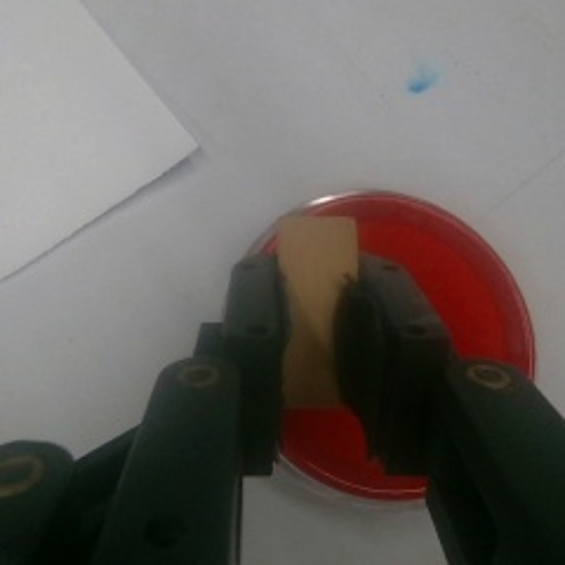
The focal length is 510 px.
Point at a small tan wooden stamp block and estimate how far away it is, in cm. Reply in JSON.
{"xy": [316, 276], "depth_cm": 10.3}
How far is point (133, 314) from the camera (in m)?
0.135
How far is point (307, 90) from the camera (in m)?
0.159
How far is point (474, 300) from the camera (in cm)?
13.1
